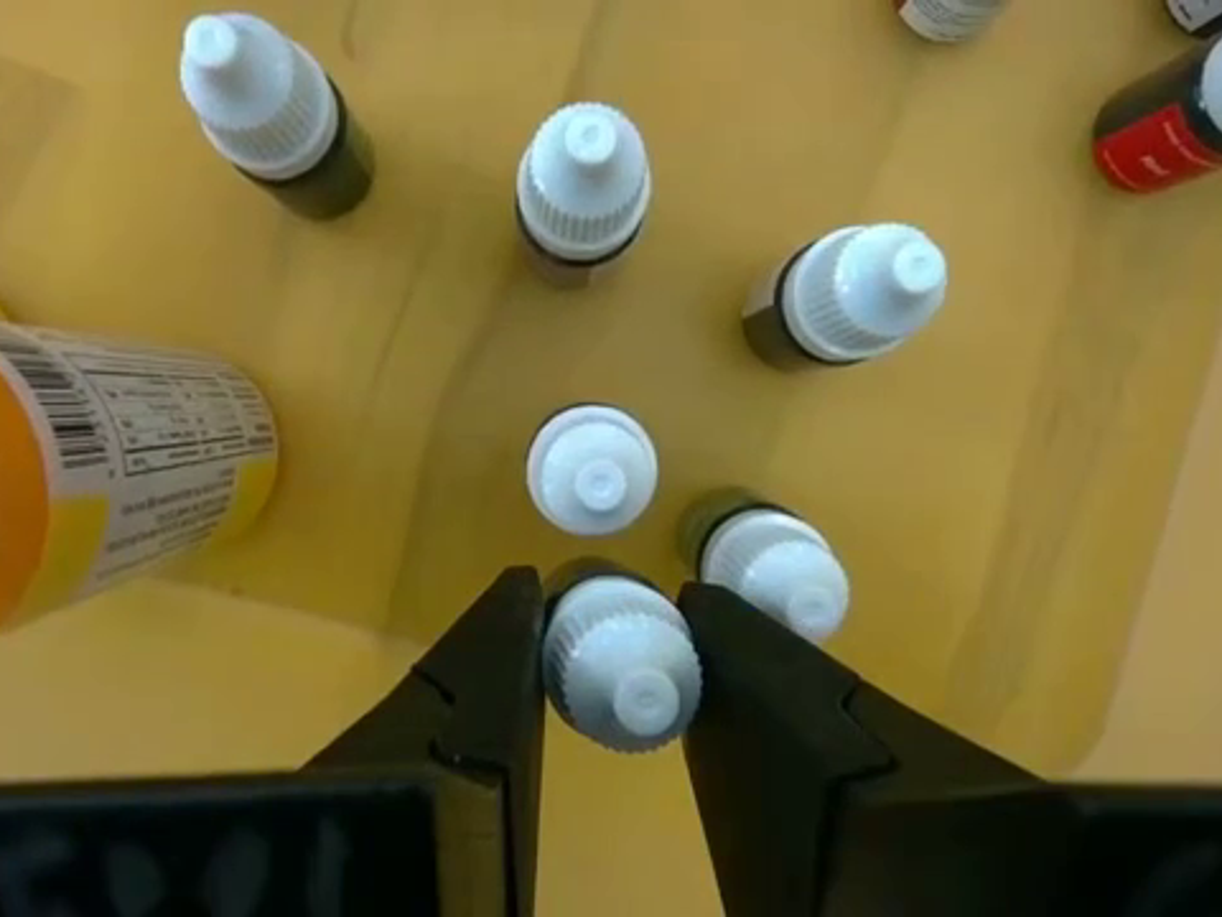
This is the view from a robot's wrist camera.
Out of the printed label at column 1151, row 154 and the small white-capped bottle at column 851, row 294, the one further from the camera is the printed label.
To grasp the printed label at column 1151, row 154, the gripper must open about 1.5 centimeters.
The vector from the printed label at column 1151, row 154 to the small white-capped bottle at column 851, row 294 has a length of 7.0 centimeters.
